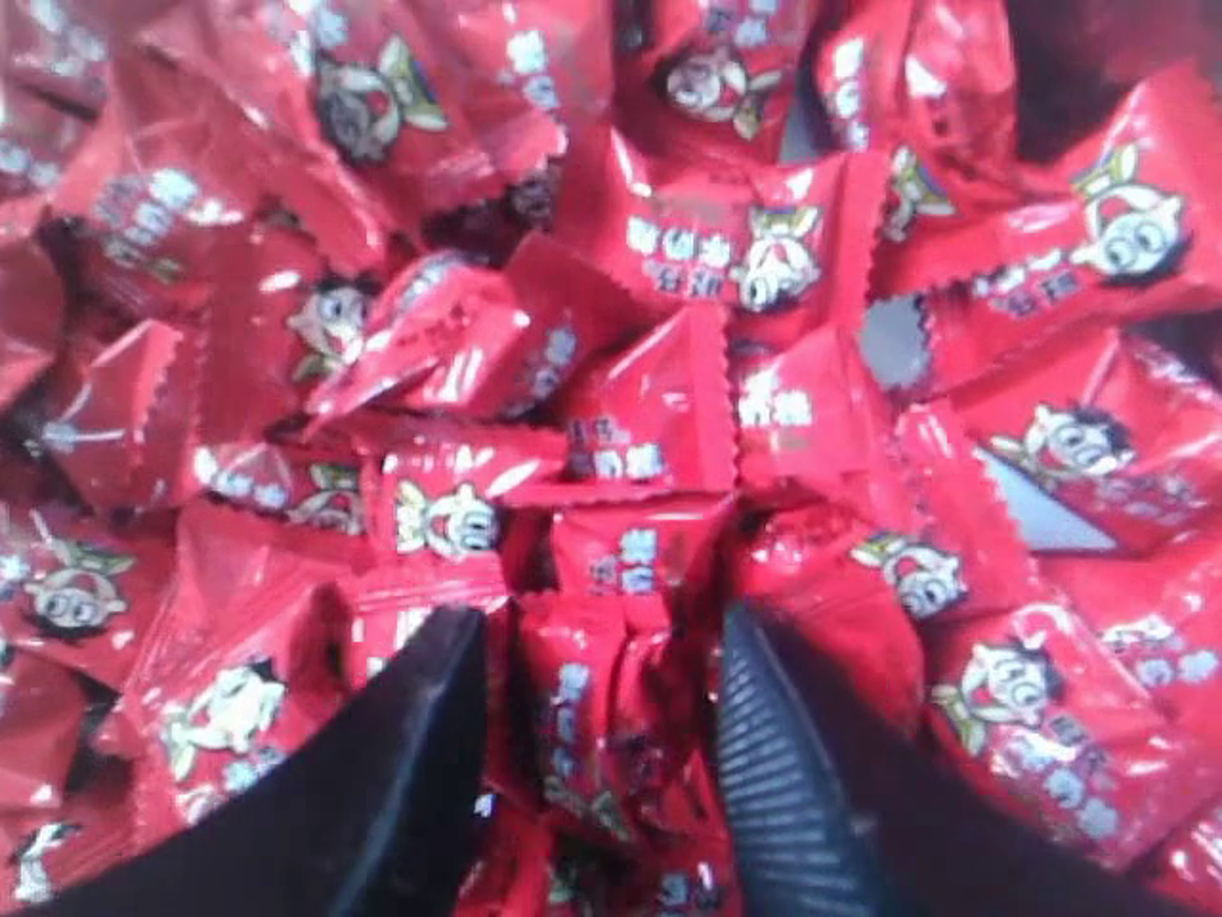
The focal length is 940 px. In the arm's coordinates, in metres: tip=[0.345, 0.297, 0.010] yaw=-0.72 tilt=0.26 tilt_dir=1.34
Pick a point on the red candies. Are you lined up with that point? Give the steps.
Red candies: at (596, 705)
Where the gripper would land: (603, 667)
Error right in the image ≈ 0.001 m
Error up in the image ≈ -0.001 m
Image right, in the arm's axes = (cos(yaw), sin(yaw)) = (cos(-0.72), sin(-0.72)) = (0.752, -0.659)
Image up, in the arm's axes = (-sin(yaw), cos(yaw)) = (0.659, 0.752)
Move = error right × image right + error up × image up = 0.001 × (0.752, -0.659) + (-0.001) × (0.659, 0.752) = (0.000, -0.001) m
Target = tip + move = (0.345, 0.297) + (0.000, -0.001) = (0.345, 0.296) m
Distance to move = √(0.000² + (-0.001)²) = 0.001 m
Lined up (within 0.02 m)? 0.001 < 0.02, so yes
